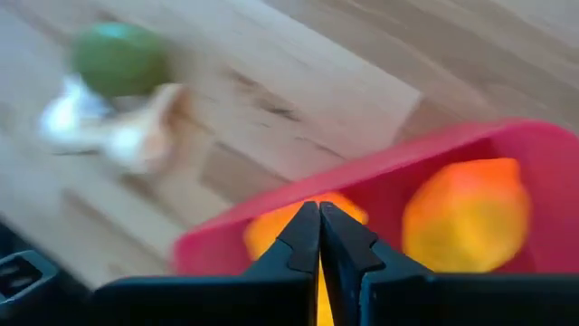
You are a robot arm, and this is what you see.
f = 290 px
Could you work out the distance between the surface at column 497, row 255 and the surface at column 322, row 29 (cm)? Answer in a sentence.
As the crow flies, the surface at column 497, row 255 to the surface at column 322, row 29 is 14.4 cm.
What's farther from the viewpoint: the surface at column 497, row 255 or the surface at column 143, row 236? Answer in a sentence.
Comparing how far the surface at column 497, row 255 and the surface at column 143, row 236 are from the camera, the farther is the surface at column 143, row 236.
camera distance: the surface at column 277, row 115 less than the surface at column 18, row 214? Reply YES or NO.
YES.
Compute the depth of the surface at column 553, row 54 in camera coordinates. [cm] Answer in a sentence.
By my estimate, the surface at column 553, row 54 is 13.9 cm from the camera.
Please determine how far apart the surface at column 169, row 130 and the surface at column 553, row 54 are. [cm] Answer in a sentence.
The surface at column 553, row 54 lies at a distance from the surface at column 169, row 130 of about 23.3 cm.
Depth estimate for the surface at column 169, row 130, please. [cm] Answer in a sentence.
In camera coordinates, the surface at column 169, row 130 has a depth of 21.8 cm.
